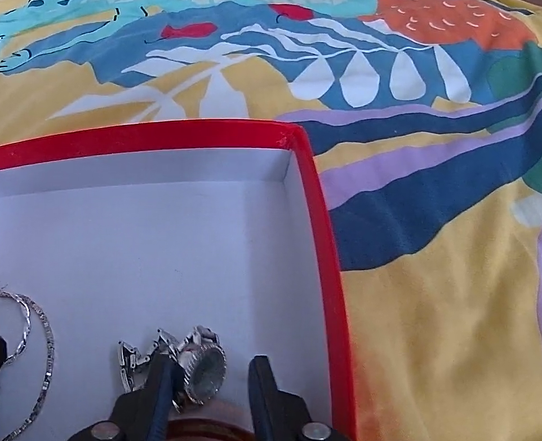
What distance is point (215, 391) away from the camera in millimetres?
115

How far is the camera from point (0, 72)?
0.937 feet

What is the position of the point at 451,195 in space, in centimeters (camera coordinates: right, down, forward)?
(11.1, -1.9, 19.2)

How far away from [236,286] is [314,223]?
4.3cm

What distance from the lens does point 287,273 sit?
0.495 feet

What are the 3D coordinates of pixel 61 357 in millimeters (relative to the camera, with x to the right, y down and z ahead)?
(-87, 55, 117)

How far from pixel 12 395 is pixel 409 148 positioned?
25.6 cm

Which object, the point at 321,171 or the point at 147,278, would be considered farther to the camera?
the point at 321,171

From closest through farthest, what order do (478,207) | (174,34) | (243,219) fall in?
(243,219) → (478,207) → (174,34)

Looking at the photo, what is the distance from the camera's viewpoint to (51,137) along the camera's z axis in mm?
145

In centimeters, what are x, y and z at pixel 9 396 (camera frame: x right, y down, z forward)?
(-10.8, 7.1, 10.1)

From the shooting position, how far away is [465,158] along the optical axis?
21.4 cm

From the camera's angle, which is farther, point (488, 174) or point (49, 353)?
point (488, 174)

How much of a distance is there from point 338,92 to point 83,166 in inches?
7.31

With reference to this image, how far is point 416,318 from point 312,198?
2.78 inches

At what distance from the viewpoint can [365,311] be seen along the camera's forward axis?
0.14 metres

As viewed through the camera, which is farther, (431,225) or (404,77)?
(404,77)

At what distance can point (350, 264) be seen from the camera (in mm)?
160

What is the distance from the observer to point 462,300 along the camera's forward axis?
0.15m

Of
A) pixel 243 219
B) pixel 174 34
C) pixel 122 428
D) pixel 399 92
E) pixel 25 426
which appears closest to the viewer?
pixel 122 428

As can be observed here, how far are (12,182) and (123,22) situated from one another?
30.5 centimetres

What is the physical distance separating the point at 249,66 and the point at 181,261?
0.572 feet

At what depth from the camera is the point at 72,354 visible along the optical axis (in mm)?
119
